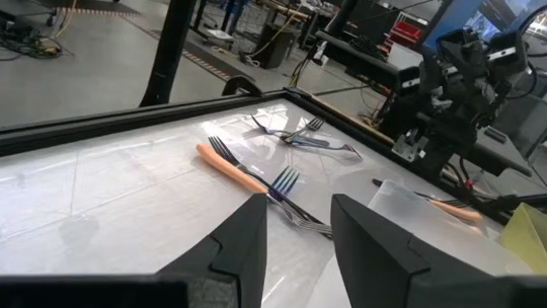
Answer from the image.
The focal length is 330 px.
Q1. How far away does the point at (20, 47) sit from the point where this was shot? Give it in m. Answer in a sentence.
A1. The point at (20, 47) appears at a camera distance of 2.476 metres.

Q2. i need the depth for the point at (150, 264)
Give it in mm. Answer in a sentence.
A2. The distance between the lens and the point at (150, 264) is 265 millimetres.

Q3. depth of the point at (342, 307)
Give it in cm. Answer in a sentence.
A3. In camera coordinates, the point at (342, 307) has a depth of 30.3 centimetres.

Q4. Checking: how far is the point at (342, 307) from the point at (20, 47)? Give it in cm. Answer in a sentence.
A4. The direct distance between the point at (342, 307) and the point at (20, 47) works out to 311.2 centimetres.

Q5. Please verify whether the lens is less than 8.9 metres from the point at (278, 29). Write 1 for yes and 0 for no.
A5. 1

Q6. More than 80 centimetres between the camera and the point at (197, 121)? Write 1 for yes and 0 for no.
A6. 0

